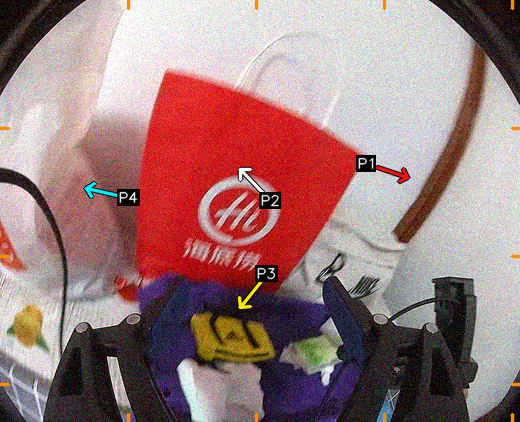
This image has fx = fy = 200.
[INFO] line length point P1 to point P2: 522mm.
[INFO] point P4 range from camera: 140mm.
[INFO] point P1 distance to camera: 440mm.
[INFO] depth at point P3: 277mm.
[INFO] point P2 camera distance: 185mm.
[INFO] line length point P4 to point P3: 253mm.
